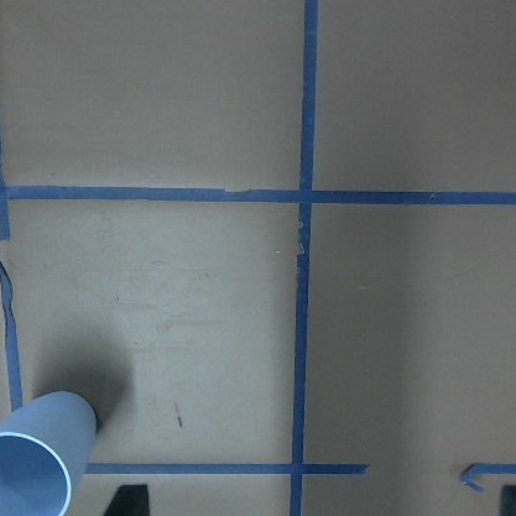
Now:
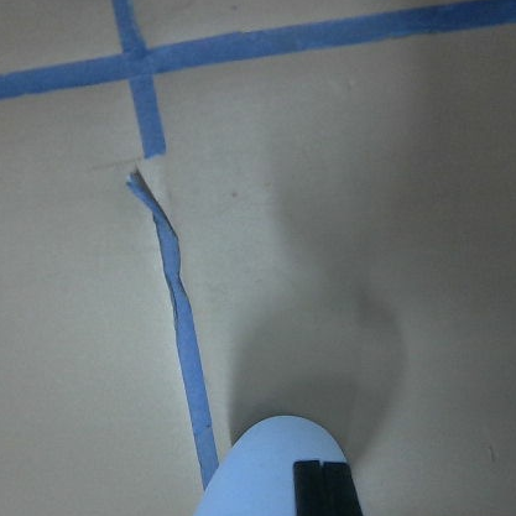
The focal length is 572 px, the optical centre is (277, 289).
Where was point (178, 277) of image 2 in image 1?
[10, 306]
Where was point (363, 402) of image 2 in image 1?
[110, 388]
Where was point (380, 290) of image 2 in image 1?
[121, 325]
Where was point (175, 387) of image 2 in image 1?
[1, 370]
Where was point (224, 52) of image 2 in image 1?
[46, 194]
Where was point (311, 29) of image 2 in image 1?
[91, 190]
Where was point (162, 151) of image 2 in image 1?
[8, 238]
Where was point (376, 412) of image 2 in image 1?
[117, 394]
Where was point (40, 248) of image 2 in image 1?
out of view
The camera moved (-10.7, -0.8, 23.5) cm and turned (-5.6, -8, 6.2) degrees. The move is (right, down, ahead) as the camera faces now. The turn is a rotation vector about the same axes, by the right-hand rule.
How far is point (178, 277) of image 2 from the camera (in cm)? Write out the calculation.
Same point in image 1: (10, 306)
Lens distortion: small
With the camera's turn undone = (10, 306) rotated by (5.6, 8, -6.2) degrees = (102, 274)
Parallax in x = 102 - 178 = -76 px
Pixels from centre = 102 - 277 = -175 px
Depth = (focal length · move right - pixels from centre · move ahead) / parallax = (572 · (-10.7) - (-175) · 23.5) / (-76) = (-6120.4 - (-4112.5)) / (-76) = -2007.9 / (-76) = 26.4 cm
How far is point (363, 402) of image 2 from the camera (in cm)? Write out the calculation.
Same point in image 1: (110, 388)
Lens distortion: small
With the camera's turn undone = (110, 388) rotated by (5.6, 8, -6.2) degrees = (203, 342)
Parallax in x = 203 - 363 = -160 px
Pixels from centre = 203 - 277 = -74 px
Depth = (focal length · move right - pixels from centre · move ahead) / parallax = (572 · (-10.7) - (-74) · 23.5) / (-160) = (-6120.4 - (-1739)) / (-160) = -4381.4 / (-160) = 27.4 cm
